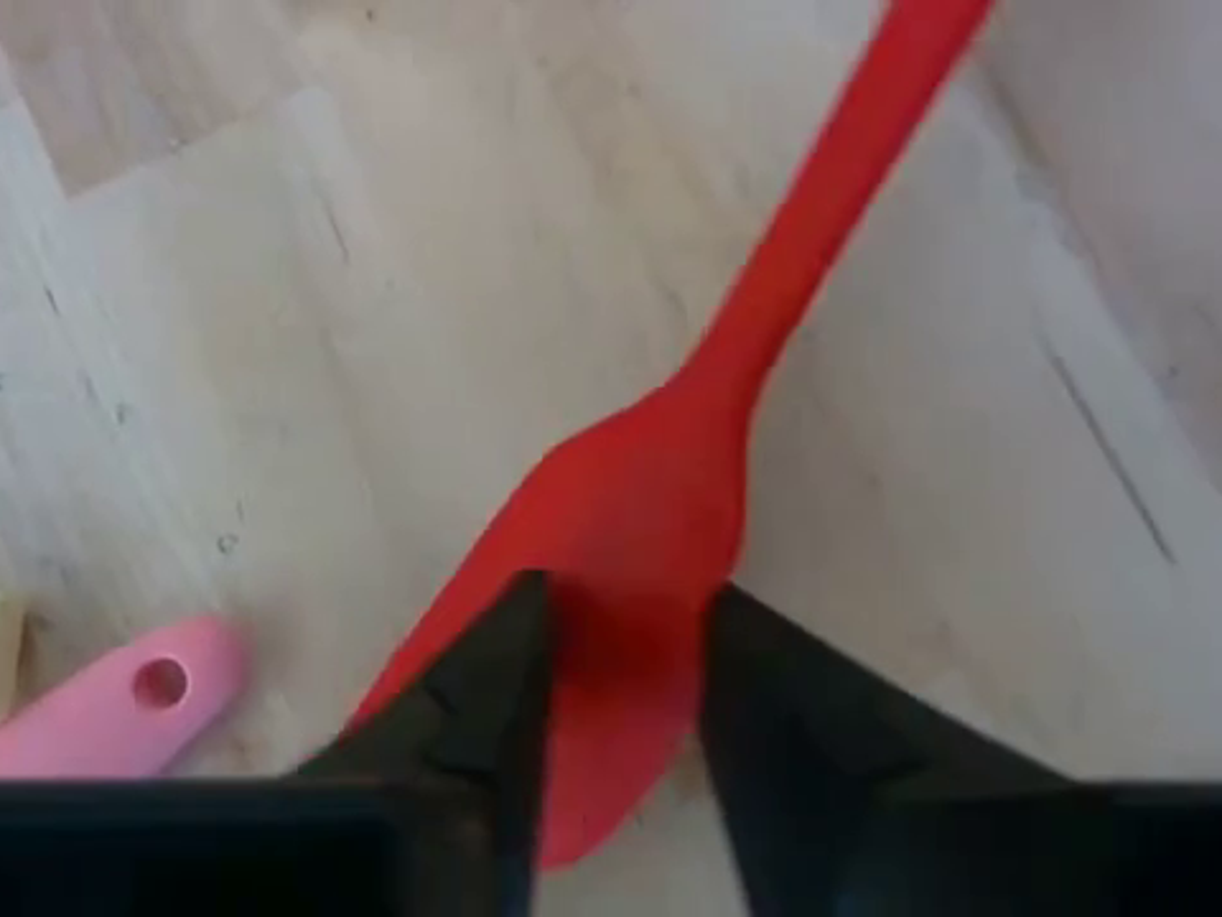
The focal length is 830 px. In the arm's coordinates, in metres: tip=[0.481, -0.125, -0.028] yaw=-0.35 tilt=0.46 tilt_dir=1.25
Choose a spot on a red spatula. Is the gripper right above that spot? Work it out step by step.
Red spatula: at (658, 520)
Where the gripper would land: (624, 608)
Offset right in the image ≈ 0.004 m
Offset up in the image ≈ 0.011 m
Image right, in the arm's axes = (cos(yaw), sin(yaw)) = (cos(-0.35), sin(-0.35)) = (0.939, -0.343)
Image up, in the arm's axes = (-sin(yaw), cos(yaw)) = (0.343, 0.939)
Move = offset right × image right + offset up × image up = 0.004 × (0.939, -0.343) + 0.011 × (0.343, 0.939) = (0.008, 0.009) m
Goal = tip + move = (0.481, -0.125) + (0.008, 0.009) = (0.489, -0.116) m
Distance to move = √(0.008² + 0.009²) = 0.012 m
Lined up (within 0.02 m)? 0.012 < 0.02, so yes
